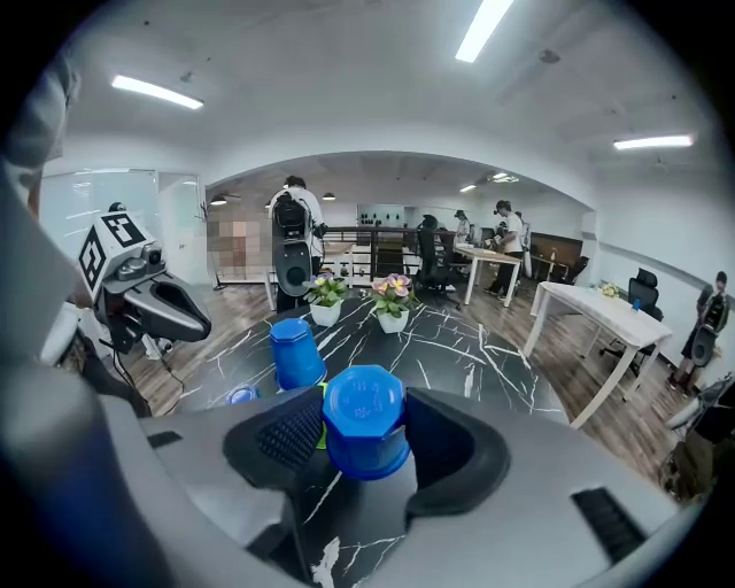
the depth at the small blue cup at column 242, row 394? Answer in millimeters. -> 183 mm
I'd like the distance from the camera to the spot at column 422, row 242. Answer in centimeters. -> 197.8 cm
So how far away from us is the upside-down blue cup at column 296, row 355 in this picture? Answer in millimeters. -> 190 mm
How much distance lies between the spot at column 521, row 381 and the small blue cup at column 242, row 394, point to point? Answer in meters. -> 0.506 m
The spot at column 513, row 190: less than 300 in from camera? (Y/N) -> Y
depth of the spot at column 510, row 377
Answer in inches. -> 11.7 in
